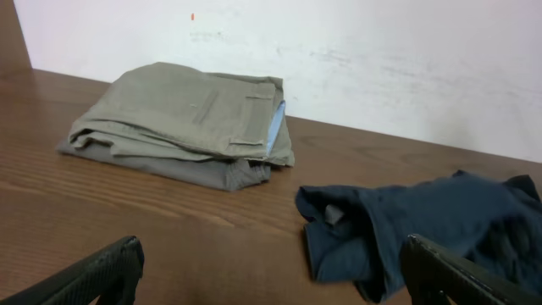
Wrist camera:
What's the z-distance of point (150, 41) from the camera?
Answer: roughly 557 mm
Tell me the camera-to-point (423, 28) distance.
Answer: roughly 514 mm
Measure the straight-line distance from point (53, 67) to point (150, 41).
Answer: roughly 237 mm
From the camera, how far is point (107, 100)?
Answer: roughly 400 mm
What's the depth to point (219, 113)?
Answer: roughly 464 mm
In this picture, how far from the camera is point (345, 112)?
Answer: roughly 606 mm
